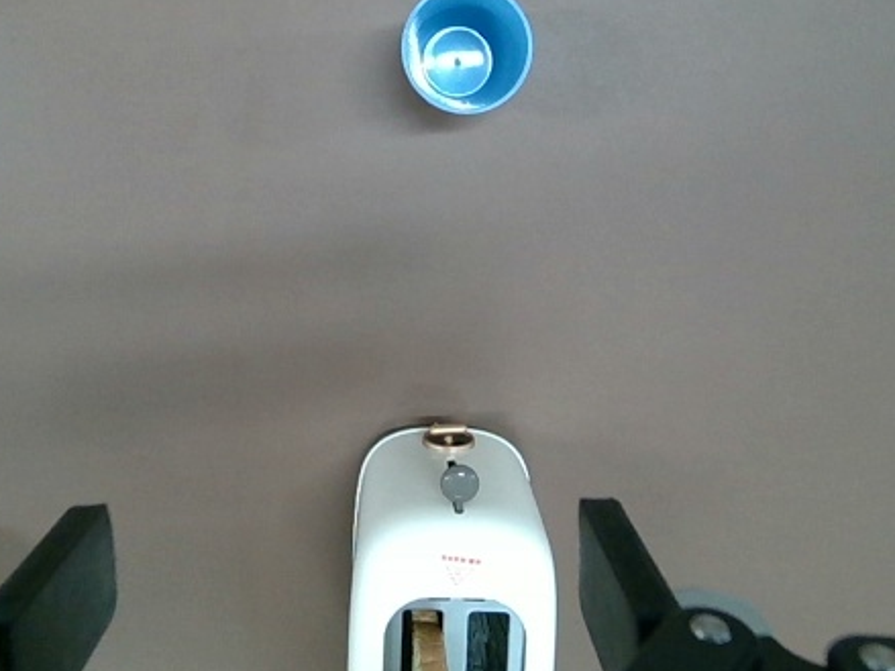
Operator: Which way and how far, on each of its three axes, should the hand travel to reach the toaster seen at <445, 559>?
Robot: right by 4.3cm, then down by 18.4cm, then forward by 30.7cm
